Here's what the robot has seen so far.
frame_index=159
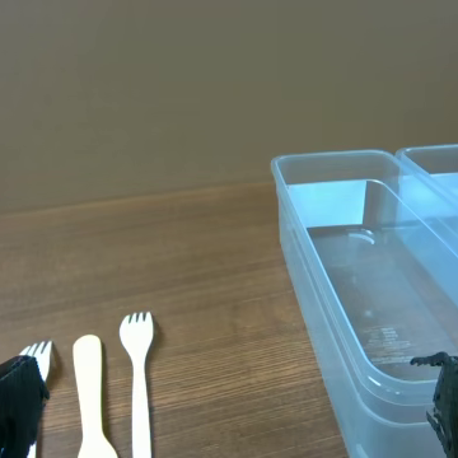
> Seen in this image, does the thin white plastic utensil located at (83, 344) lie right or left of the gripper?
Left
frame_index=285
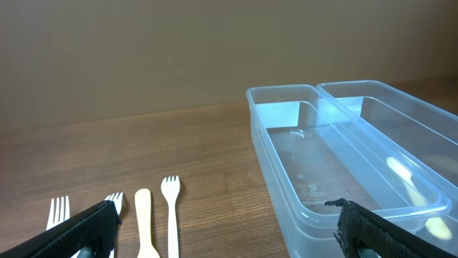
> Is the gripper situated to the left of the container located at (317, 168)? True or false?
True
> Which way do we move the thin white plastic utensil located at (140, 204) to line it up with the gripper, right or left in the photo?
Right
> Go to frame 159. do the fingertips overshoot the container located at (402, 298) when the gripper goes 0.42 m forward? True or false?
True
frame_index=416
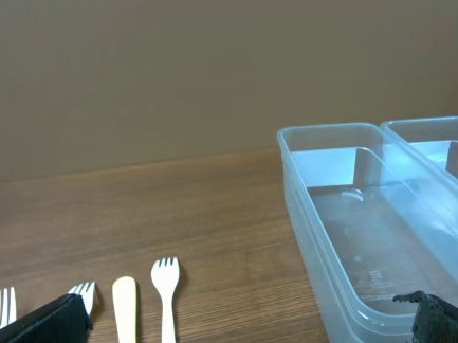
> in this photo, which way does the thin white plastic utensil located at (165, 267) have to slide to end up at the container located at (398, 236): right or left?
Right
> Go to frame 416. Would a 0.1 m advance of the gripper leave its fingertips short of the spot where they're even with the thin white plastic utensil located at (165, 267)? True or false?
True
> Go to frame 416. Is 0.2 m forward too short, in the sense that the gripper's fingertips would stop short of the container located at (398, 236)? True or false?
True
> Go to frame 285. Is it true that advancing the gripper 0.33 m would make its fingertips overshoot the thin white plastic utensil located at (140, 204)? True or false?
True
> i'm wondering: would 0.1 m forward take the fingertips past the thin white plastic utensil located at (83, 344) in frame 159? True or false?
False
